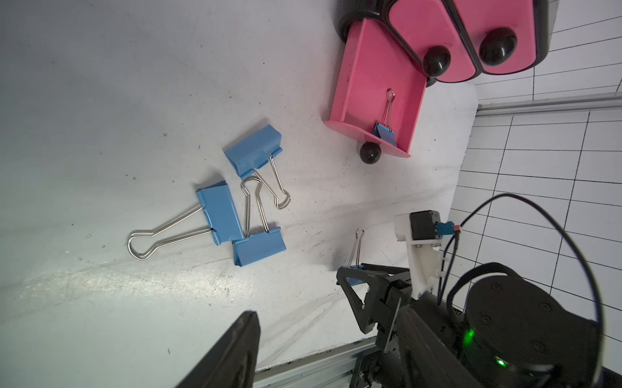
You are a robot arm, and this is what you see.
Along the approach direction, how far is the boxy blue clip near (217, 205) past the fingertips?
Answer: 10.5 cm
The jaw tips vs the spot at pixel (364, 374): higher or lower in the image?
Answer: higher
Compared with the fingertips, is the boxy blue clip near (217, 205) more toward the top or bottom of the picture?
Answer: top
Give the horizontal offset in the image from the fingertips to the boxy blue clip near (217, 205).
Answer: left by 9.0 cm
